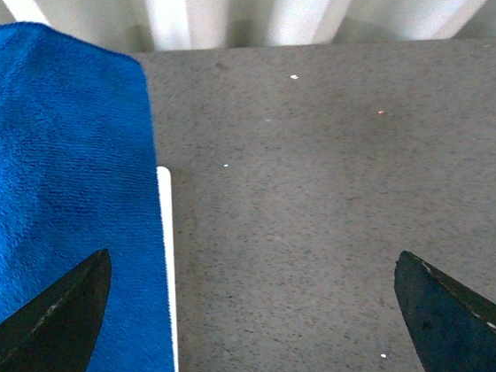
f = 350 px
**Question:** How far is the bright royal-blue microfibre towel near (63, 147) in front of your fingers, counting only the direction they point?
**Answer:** Roughly 11.6 centimeters.

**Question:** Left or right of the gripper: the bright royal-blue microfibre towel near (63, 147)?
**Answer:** Left, as far as I can tell.

